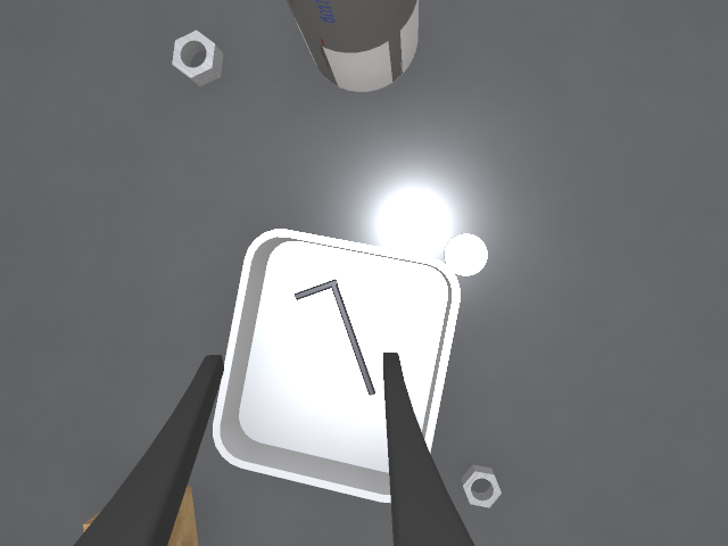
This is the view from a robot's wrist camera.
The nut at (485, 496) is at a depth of 28.1 centimetres.
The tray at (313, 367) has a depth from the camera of 29.4 centimetres.
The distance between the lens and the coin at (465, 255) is 28.7 centimetres.
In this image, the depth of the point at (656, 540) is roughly 27.6 centimetres.
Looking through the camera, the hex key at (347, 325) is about 28.8 centimetres away.
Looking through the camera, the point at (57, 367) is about 31.5 centimetres away.
